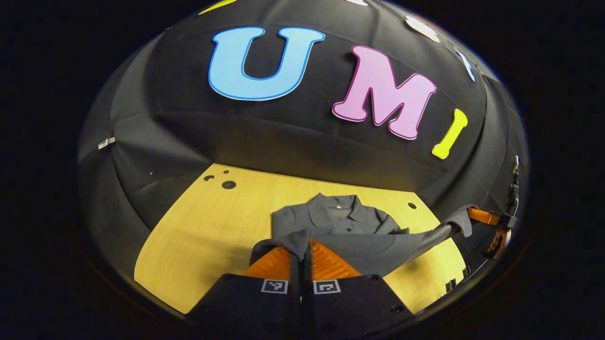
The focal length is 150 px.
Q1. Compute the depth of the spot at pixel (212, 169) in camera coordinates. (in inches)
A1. about 23.1 in

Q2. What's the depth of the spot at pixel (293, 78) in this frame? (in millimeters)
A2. about 354 mm

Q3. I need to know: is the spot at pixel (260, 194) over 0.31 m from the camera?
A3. yes

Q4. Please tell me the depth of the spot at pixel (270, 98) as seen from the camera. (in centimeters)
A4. about 39.1 cm

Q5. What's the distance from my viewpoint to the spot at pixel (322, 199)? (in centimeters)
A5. about 52.5 cm

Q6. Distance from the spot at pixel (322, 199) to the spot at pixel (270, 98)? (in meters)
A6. about 0.412 m

